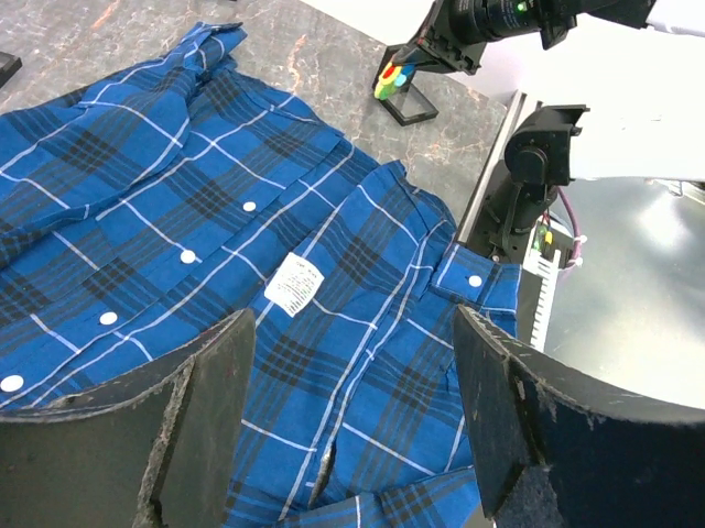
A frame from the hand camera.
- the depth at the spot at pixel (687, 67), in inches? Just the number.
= 24.1
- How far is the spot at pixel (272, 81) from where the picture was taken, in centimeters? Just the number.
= 58.6
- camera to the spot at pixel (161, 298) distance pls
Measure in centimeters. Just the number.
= 38.2
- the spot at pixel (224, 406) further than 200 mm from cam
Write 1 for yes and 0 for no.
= 0
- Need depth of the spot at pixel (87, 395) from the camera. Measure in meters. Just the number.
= 0.079
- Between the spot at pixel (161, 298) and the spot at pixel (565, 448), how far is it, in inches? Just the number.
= 14.8
